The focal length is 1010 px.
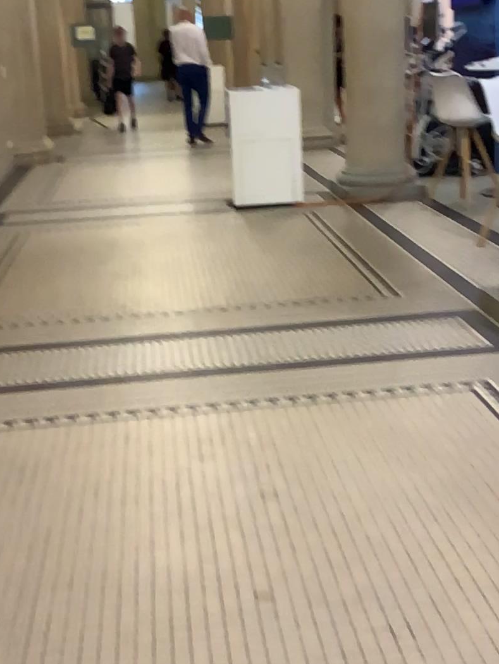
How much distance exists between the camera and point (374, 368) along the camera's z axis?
446 cm

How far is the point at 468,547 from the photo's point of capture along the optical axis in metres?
2.93

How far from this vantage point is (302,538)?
3035 millimetres

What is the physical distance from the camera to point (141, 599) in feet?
9.02

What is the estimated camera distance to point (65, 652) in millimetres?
2538

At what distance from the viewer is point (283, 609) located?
8.79 ft

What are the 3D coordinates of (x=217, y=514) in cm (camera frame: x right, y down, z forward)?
(-10, 56, 320)

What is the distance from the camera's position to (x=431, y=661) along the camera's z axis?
8.01ft

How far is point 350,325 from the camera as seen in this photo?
4.93m

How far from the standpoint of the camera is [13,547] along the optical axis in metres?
3.05
